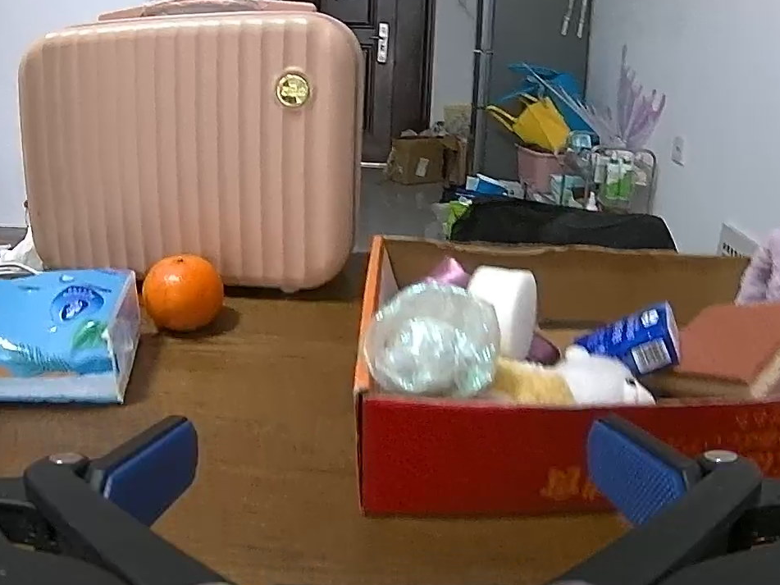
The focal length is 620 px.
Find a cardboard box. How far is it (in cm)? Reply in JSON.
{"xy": [414, 157], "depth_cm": 420.5}
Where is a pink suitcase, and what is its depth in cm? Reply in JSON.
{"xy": [182, 123], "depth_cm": 45.6}
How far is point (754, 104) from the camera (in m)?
1.31
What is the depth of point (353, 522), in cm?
27.3
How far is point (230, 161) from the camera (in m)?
0.47
